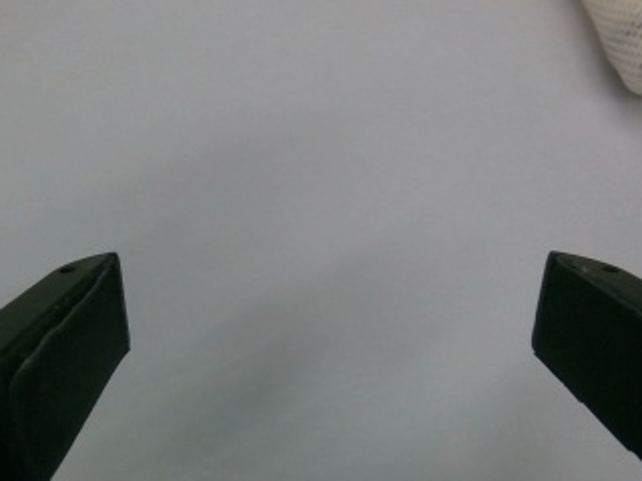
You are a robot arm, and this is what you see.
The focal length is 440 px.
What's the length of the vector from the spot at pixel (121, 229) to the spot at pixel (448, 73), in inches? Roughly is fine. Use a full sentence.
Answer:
Measured point to point, the spot at pixel (121, 229) and the spot at pixel (448, 73) are 7 in apart.
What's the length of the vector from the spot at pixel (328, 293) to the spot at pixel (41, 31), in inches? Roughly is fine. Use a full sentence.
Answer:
Measured point to point, the spot at pixel (328, 293) and the spot at pixel (41, 31) are 8 in apart.
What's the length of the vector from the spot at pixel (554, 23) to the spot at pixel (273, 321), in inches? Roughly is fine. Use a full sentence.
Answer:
Measured point to point, the spot at pixel (554, 23) and the spot at pixel (273, 321) are 10 in apart.
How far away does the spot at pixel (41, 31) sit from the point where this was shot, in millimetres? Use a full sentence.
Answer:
The spot at pixel (41, 31) sits 216 mm from the camera.
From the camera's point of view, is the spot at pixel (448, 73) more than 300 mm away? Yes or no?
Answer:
no
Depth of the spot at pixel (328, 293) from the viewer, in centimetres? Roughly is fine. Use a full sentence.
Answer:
The spot at pixel (328, 293) appears at a camera distance of 17 cm.
